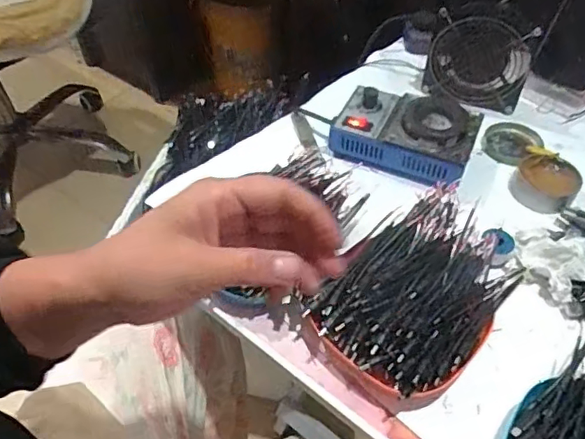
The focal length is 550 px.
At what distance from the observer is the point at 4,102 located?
49.18 inches

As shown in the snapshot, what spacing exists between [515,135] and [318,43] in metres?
0.53

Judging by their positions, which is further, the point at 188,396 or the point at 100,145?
the point at 100,145

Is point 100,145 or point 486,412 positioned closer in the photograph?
point 486,412

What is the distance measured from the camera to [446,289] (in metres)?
0.45

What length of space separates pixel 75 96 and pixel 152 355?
1.08m

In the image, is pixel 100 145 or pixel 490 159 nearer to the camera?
pixel 490 159

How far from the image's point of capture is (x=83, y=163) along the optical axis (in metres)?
1.31

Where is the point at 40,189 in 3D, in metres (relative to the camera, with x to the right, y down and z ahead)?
(-0.610, -0.072, 1.327)

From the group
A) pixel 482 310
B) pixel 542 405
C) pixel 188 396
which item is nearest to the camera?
pixel 542 405

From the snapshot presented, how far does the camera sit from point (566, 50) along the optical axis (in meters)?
0.68

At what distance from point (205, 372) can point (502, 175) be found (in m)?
0.40

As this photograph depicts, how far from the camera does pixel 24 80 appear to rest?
160.5 centimetres

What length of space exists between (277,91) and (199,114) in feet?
0.54

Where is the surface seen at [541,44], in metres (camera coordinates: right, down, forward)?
(0.315, -0.221, 0.693)

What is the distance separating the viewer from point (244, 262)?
0.29 m

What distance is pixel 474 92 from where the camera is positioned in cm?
68.3

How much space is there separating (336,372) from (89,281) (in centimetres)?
23.9

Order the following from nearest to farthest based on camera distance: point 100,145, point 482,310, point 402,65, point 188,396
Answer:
point 482,310
point 188,396
point 402,65
point 100,145

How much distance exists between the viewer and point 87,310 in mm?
304

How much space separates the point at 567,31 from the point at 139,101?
3.657 ft

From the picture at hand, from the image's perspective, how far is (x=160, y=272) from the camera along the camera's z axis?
277 millimetres

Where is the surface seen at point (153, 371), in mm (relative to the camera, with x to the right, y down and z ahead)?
(-144, 158, 568)
